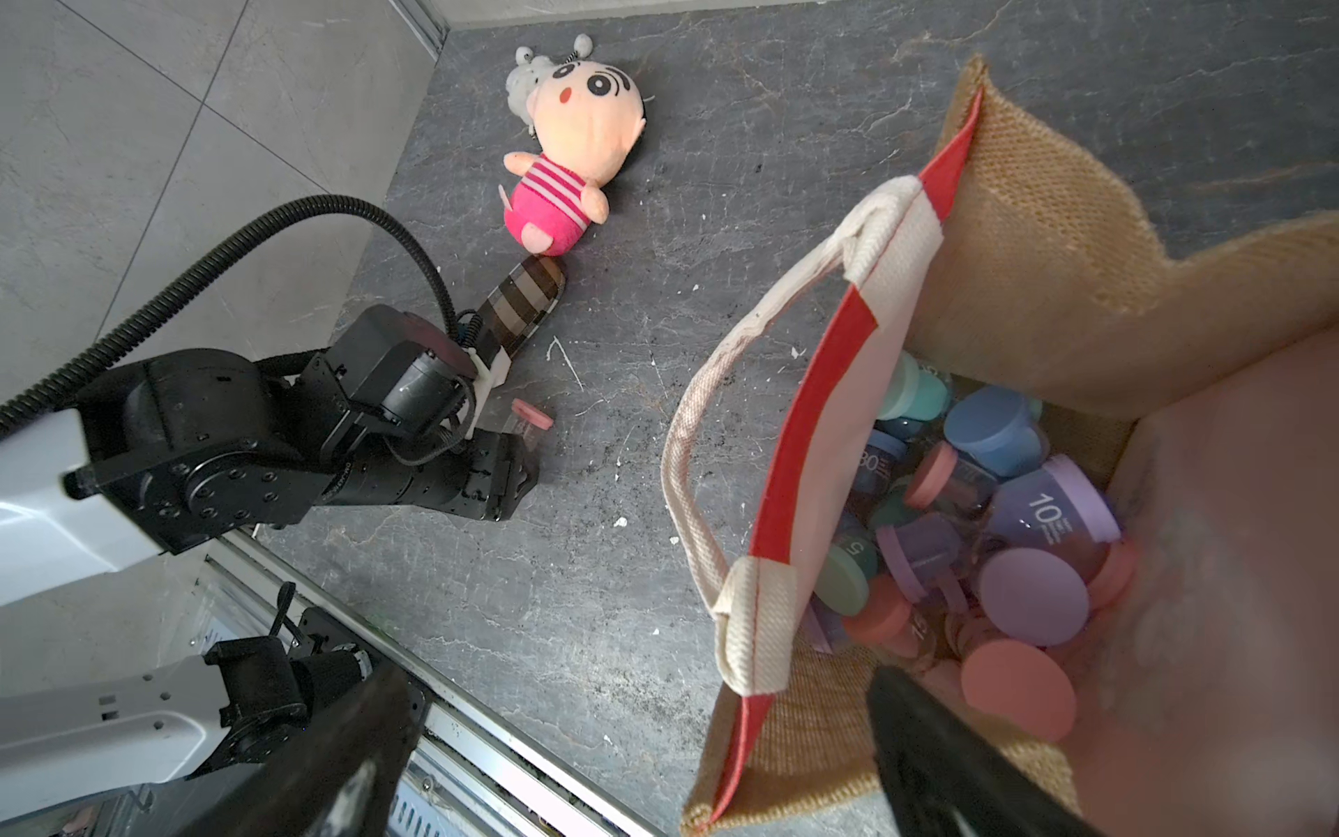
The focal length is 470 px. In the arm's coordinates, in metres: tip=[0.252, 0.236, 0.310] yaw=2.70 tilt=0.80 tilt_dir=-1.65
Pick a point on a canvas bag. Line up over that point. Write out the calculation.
Canvas bag: at (1029, 238)
Spot straight below the gripper: (716, 640)
Gap right in the picture ≈ 0.112 m
Gap up in the picture ≈ 0.126 m
Picture right, in the arm's axes = (cos(yaw), sin(yaw)) = (cos(2.70), sin(2.70)) = (-0.904, 0.427)
Picture up, in the arm's axes = (-sin(yaw), cos(yaw)) = (-0.427, -0.904)
Move = gap right · picture right + gap up · picture up = 0.112 · (-0.904, 0.427) + 0.126 · (-0.427, -0.904) = (-0.155, -0.066) m
New position = tip + move = (0.252, 0.236) + (-0.155, -0.066) = (0.097, 0.170) m
Length of the move = √((-0.155)² + (-0.066)²) = 0.168 m
Lined up already (within 0.02 m)? 0.168 ≥ 0.02, so no
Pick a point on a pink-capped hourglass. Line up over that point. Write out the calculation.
Pink-capped hourglass: at (534, 417)
Spot straight below the gripper: (716, 640)
Gap right in the picture ≈ -0.225 m
Gap up in the picture ≈ 0.150 m
Picture right, in the arm's axes = (cos(yaw), sin(yaw)) = (cos(2.70), sin(2.70)) = (-0.904, 0.427)
Picture up, in the arm's axes = (-sin(yaw), cos(yaw)) = (-0.427, -0.904)
Move = gap right · picture right + gap up · picture up = -0.225 · (-0.904, 0.427) + 0.150 · (-0.427, -0.904) = (0.139, -0.232) m
New position = tip + move = (0.252, 0.236) + (0.139, -0.232) = (0.391, 0.004) m
Length of the move = √(0.139² + (-0.232)²) = 0.270 m
Lined up already (within 0.02 m)? 0.270 ≥ 0.02, so no
